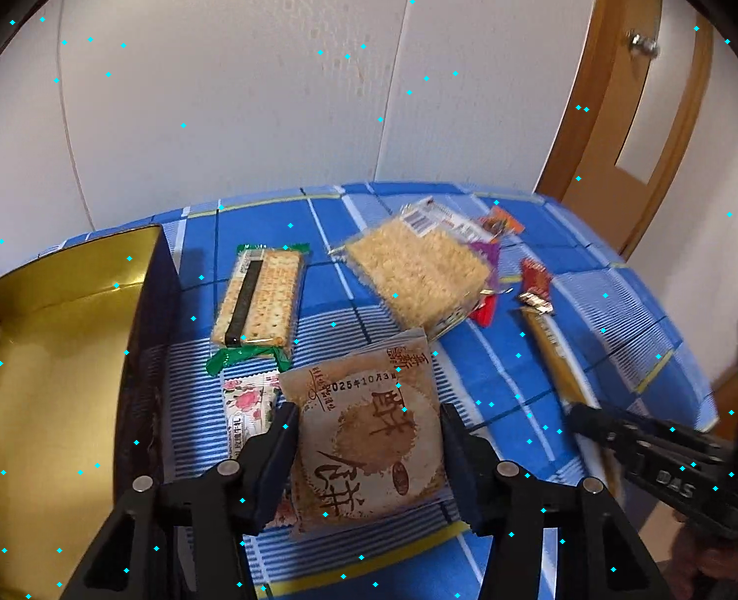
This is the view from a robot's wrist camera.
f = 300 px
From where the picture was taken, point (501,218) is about 12.0 inches away.
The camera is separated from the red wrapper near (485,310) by 8.3 inches.
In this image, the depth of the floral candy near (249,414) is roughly 5.2 inches.
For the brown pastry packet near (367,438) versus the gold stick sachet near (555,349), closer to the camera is the brown pastry packet.
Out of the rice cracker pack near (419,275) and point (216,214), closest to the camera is the rice cracker pack near (419,275).
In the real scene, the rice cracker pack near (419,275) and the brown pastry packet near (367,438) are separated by 5.0 inches, point to point.
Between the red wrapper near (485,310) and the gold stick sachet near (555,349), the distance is 2.4 inches.
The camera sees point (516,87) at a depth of 13.7 inches.
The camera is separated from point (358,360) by 4.7 inches.
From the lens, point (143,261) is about 7.2 inches away.
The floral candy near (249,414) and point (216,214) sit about 8.7 inches from each other.
